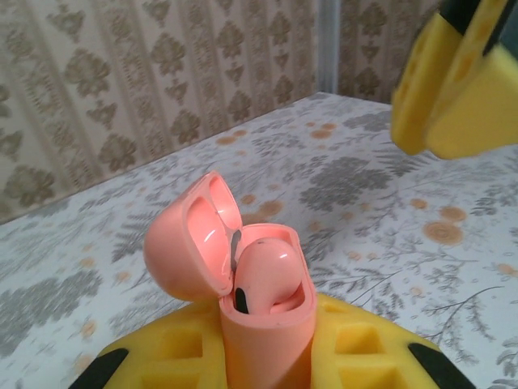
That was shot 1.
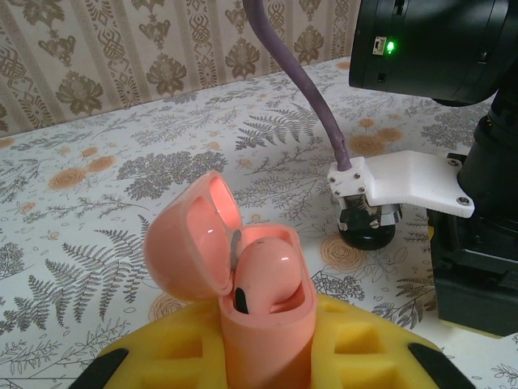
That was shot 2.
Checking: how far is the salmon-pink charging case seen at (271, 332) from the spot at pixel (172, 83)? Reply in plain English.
Approximately 0.568 meters.
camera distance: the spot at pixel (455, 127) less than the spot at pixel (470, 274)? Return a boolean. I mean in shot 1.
true
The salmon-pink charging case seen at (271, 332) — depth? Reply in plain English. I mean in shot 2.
0.059 meters or so.
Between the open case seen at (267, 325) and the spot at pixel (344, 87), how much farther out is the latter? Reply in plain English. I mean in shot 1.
That's about 0.780 meters.
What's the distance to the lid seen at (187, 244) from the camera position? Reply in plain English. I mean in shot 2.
It's 0.056 meters away.
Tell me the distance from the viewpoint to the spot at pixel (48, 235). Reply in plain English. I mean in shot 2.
That's 0.309 meters.
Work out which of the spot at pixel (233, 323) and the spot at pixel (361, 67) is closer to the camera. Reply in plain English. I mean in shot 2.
The nearer one is the spot at pixel (233, 323).
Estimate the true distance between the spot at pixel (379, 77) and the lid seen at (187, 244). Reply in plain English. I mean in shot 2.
It comes to 0.126 meters.
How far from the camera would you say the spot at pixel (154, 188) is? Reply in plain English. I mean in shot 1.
The depth is 0.487 meters.
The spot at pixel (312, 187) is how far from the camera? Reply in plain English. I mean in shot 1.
Around 0.450 meters.
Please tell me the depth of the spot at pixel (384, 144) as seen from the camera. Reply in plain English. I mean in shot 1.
The depth is 0.538 meters.
